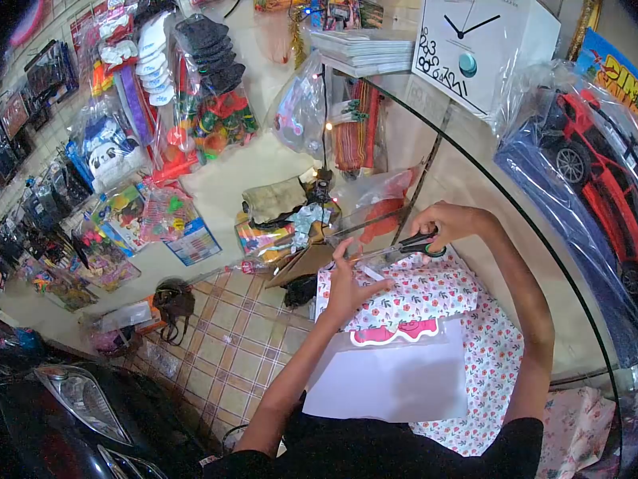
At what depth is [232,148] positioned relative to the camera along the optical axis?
2.712ft

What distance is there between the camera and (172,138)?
57.7 centimetres

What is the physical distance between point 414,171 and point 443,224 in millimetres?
280

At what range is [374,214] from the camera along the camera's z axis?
74.4 cm

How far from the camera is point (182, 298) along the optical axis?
142.0 centimetres

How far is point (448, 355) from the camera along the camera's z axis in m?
0.423

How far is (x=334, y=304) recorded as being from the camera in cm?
40.4

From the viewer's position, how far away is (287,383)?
37.2 centimetres

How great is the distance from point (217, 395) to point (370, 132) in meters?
1.538

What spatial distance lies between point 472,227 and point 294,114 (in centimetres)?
57.2

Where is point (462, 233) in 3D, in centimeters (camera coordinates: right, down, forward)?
(20.8, -0.9, 31.4)

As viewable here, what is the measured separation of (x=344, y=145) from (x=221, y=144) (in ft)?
1.370

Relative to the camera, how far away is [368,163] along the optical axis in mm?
541

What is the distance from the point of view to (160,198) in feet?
2.785

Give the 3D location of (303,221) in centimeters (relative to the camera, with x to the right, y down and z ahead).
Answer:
(-7.1, -8.2, 110.0)

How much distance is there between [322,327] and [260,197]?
0.868m

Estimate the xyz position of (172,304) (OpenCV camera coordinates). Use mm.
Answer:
(-983, 429, 1383)

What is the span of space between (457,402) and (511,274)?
31.1 centimetres
